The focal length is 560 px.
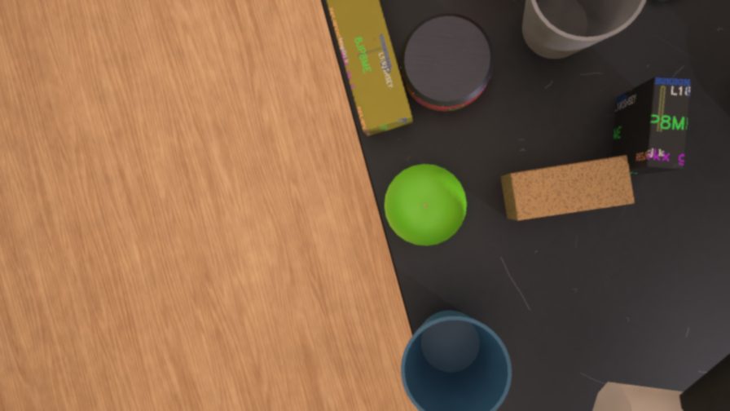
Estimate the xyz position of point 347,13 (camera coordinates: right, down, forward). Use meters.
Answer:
(-0.016, -0.175, 0.506)

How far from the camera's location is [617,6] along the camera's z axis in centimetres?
46.0

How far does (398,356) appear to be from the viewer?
1.423 m

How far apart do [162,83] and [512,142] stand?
1197mm

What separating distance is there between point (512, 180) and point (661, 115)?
4.86 inches

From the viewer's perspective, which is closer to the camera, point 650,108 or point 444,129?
point 650,108

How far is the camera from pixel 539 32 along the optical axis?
457 mm

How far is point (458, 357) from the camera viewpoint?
0.535 m

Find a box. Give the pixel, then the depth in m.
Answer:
(568,188), 0.469 m

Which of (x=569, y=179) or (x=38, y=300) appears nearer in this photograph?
(x=569, y=179)

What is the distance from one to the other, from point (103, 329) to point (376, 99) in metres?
1.303

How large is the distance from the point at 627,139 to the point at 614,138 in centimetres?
3.4

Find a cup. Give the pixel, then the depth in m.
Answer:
(455,365), 0.535 m

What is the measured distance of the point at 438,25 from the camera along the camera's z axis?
504 mm

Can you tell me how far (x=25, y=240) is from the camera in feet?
5.003

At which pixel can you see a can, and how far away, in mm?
(446, 61), 503 mm

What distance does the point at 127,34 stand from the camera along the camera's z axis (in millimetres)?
1491

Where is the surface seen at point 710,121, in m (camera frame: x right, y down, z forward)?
(0.319, -0.077, 0.514)

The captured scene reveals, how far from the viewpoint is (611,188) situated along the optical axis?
46.5 centimetres

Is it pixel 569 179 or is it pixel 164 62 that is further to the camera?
pixel 164 62
